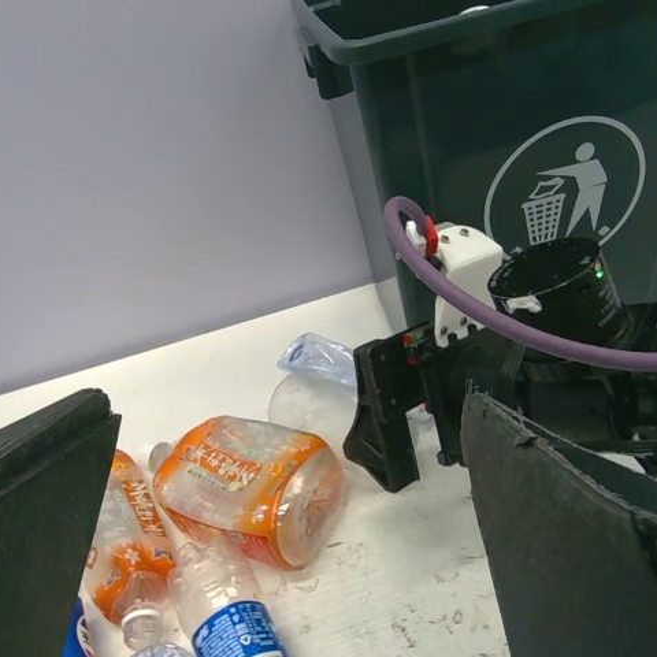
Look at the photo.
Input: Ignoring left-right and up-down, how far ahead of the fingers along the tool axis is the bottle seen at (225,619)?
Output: 21 millimetres
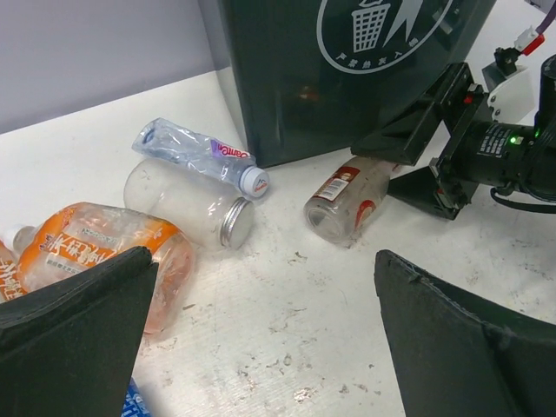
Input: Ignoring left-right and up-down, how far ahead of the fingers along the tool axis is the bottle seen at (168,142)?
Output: 279 millimetres
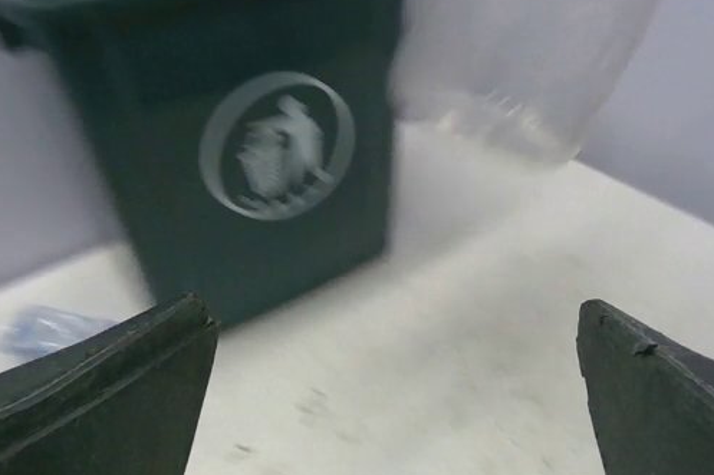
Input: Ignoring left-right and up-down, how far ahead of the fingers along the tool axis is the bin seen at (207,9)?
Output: 296 millimetres
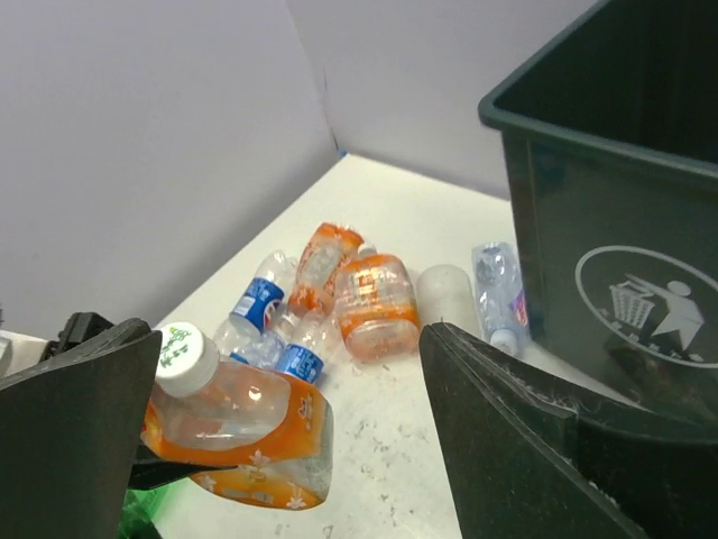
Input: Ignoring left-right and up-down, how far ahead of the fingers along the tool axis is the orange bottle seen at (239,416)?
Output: 17 millimetres
